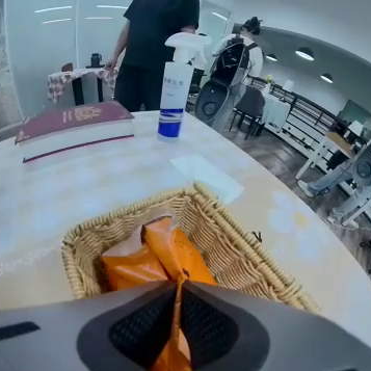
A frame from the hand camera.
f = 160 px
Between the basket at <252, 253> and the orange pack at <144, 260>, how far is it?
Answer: 0.090m
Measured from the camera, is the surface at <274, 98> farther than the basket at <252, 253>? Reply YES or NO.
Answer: YES
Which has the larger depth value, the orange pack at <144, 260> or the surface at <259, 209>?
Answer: the surface at <259, 209>
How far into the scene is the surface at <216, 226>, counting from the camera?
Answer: 0.140m
